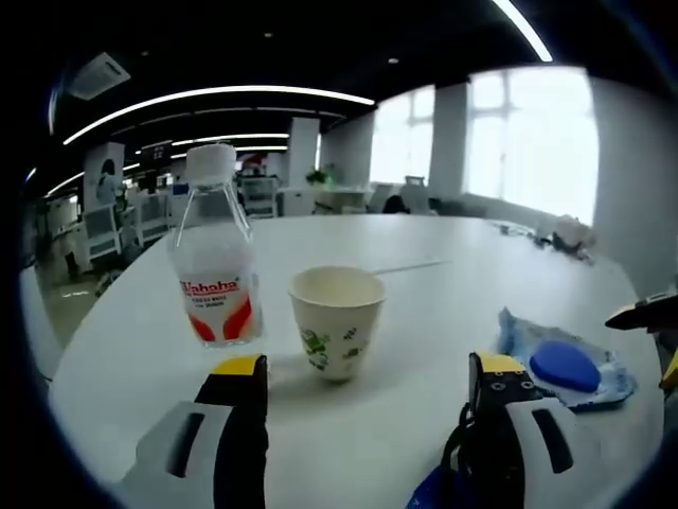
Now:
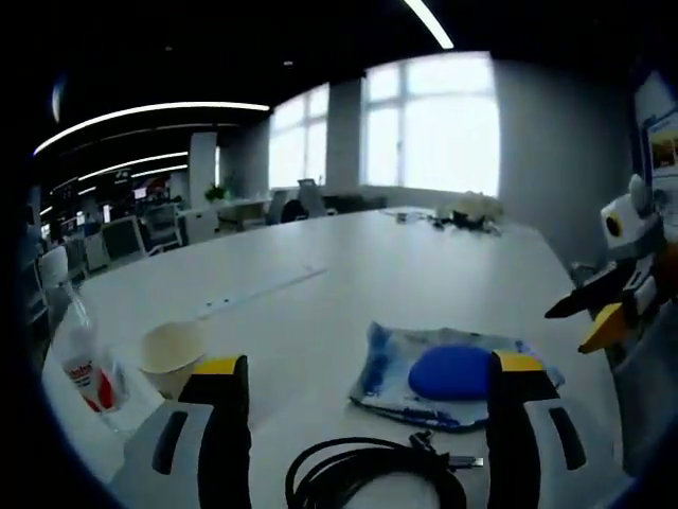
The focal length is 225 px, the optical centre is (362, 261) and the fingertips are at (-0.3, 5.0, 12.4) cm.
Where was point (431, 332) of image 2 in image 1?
[545, 328]
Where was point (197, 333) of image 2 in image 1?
[374, 279]
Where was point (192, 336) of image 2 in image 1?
[367, 281]
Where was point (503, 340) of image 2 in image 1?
[596, 348]
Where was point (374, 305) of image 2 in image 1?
[484, 303]
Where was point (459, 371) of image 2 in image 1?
[567, 362]
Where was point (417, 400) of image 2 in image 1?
[538, 379]
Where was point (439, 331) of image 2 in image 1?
[550, 329]
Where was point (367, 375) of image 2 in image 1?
[500, 350]
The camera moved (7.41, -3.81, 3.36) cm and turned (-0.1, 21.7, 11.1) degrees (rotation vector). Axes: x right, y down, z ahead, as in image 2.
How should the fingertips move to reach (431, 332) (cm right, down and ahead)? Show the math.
In image 1: (545, 328)
Lens distortion: significant, but it mostly cancels in the depth
Corrected for the turn = (545, 328) rotated by (0.1, -21.7, -11.1) degrees = (440, 293)
Parallax in y = 293 - 332 = -39 px
Pixels from centre = 293 - 261 = 32 px
Depth = (focal length * move down - pixels from centre * move ahead) / parallax = (225 * (-3.81) - 32 * 3.36) / (-39) = (-857.25 - 107.52) / (-39) = -964.77 / (-39) = 24.7 cm
Right of the camera ~ 8.2 cm
Down from the camera ~ 8.4 cm
Offset = (right, down, depth) - fingertips = (8.2, 8.4, 24.7) - (-0.3, 5.0, 12.4) = (8.5, 3.4, 12.3) cm
Between the fingers? no
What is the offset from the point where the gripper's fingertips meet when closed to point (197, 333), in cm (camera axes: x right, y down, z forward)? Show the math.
In image 1: (374, 279)
Lens distortion: too large to triangulate
Estimated depth ~ 13.9 cm
Right of the camera ~ -13.3 cm
Down from the camera ~ 5.8 cm
Offset = (right, down, depth) - fingertips = (-13.3, 5.8, 13.9) - (-0.3, 5.0, 12.4) = (-13.0, 0.8, 1.5) cm
Between the fingers? no
